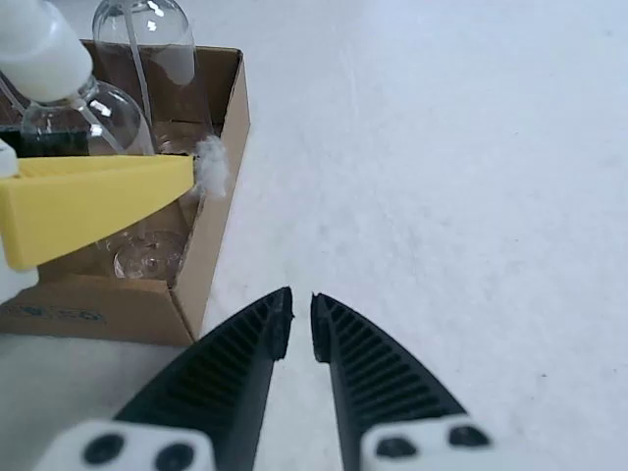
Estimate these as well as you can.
the point at (529, 417) depth (from camera): 18.5 cm
the point at (112, 207) z distance from camera: 13.0 cm
the point at (457, 31) range from camera: 36.1 cm
z offset the point at (102, 369) from the point at (80, 226): 6.7 cm
camera depth of the point at (225, 27): 35.4 cm
